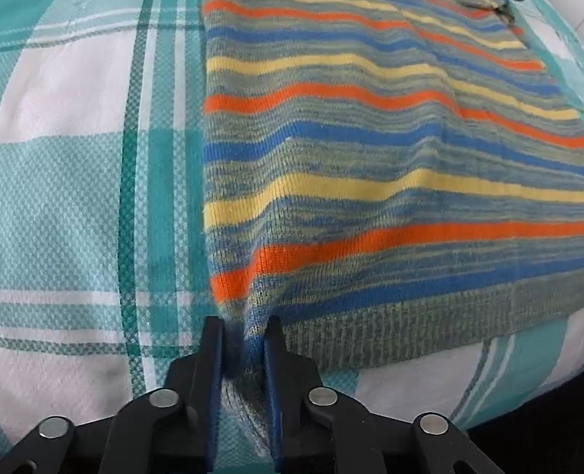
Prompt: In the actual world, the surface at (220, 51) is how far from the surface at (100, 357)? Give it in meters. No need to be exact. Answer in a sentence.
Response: My estimate is 0.16 m.

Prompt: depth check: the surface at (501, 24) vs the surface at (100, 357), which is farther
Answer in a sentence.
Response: I'd go with the surface at (501, 24).

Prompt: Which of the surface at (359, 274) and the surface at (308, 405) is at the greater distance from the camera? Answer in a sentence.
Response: It would be the surface at (359, 274).

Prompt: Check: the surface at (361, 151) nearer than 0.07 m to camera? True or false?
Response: false

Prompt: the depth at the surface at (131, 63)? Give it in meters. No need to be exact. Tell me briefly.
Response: Depth: 0.16 m.

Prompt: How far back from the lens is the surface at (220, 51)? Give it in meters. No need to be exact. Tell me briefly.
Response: About 0.16 m.

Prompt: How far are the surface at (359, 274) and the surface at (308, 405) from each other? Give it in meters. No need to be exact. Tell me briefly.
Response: Somewhere around 0.07 m.

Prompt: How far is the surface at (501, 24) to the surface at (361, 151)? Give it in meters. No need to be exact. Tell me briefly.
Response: roughly 0.31 m

